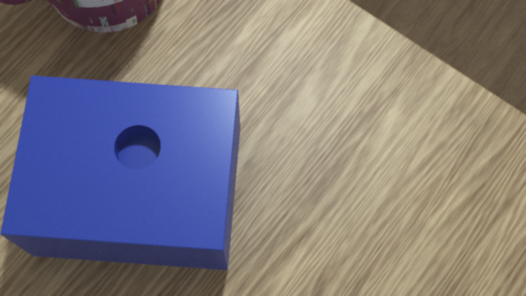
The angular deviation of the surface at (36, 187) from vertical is 90 deg.
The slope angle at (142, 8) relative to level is 82 deg.
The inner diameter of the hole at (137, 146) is 3 cm.
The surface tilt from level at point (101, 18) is 83 deg.
